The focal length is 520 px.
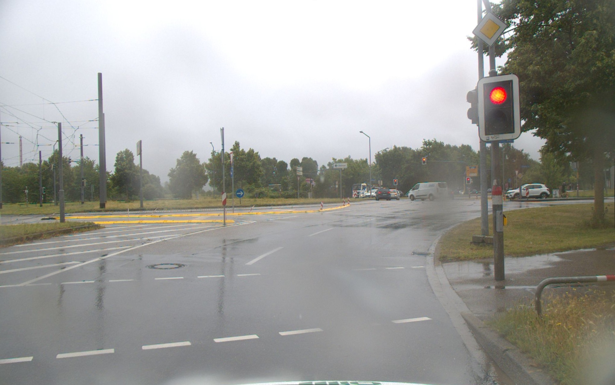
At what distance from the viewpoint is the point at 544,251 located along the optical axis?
11718 mm

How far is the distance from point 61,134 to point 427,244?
43.9ft

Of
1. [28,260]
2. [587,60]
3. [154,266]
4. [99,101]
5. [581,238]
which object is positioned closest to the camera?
[154,266]

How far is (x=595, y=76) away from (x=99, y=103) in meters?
29.7

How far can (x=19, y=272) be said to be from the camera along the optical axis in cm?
930

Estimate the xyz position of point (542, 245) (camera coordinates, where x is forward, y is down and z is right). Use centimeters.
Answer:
(1219, 127, 542)

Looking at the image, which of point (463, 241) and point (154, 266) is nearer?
point (154, 266)

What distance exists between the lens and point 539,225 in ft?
60.7

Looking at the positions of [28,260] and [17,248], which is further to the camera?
[17,248]

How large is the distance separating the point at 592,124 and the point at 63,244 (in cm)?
1704

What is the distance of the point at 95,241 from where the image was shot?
562 inches

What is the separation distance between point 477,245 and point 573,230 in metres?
6.36

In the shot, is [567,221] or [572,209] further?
[572,209]

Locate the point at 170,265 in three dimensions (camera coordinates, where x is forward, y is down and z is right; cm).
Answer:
(995, 140, -274)

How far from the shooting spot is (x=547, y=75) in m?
16.5

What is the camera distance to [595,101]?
16161 millimetres

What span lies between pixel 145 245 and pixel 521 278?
9.30 meters

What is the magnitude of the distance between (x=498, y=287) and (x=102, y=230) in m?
14.3

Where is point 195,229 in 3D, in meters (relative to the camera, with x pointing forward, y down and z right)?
(18.11, 1.35, -4.10)

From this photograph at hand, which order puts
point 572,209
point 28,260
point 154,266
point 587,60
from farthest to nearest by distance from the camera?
point 572,209 → point 587,60 → point 28,260 → point 154,266

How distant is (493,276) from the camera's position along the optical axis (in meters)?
8.81

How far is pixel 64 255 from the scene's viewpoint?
37.7 feet

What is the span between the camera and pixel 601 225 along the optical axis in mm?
17453
